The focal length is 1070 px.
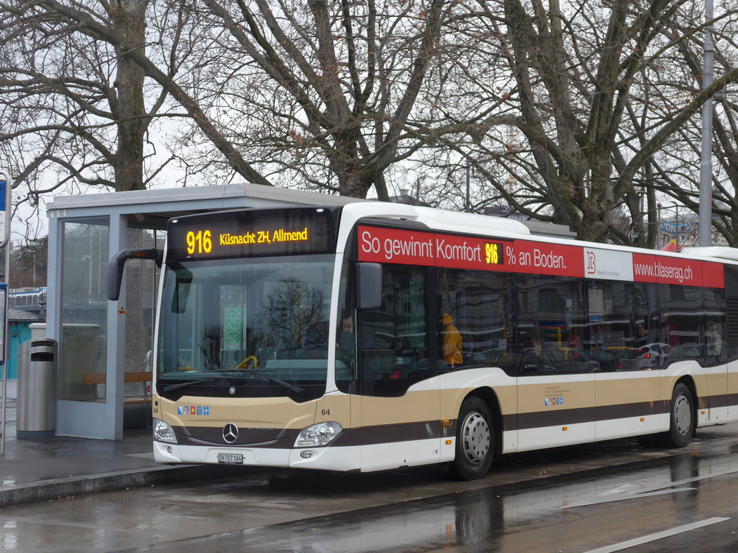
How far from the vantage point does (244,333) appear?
11.0 meters

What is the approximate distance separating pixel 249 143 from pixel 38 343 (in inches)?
204

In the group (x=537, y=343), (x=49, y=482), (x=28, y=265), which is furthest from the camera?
(x=28, y=265)

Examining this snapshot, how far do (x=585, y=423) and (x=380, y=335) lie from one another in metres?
4.35

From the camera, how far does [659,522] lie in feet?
30.3

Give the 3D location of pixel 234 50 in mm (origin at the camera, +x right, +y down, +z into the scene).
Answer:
(-2411, -4047, 19135)

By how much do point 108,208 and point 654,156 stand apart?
67.6ft

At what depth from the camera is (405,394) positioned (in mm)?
11187

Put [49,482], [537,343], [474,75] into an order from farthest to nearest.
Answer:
[474,75] → [537,343] → [49,482]

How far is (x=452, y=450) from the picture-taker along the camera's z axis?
11.8m

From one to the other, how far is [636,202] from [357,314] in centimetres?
2135

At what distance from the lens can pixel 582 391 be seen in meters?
14.1

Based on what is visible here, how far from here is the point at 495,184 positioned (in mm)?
24932

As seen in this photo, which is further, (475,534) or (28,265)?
(28,265)

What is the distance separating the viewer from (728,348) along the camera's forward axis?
17.7 m

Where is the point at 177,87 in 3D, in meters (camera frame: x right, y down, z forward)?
(-3.49, -3.44, 19.48)

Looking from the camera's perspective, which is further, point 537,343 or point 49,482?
point 537,343

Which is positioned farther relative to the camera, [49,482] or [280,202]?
[280,202]

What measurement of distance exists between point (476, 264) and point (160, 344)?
3691 millimetres

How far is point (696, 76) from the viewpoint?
23.7m

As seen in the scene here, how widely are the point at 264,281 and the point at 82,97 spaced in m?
12.0

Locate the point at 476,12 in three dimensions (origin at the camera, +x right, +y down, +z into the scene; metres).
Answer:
(1.92, -4.73, 19.10)

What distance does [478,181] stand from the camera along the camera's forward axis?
26429 mm
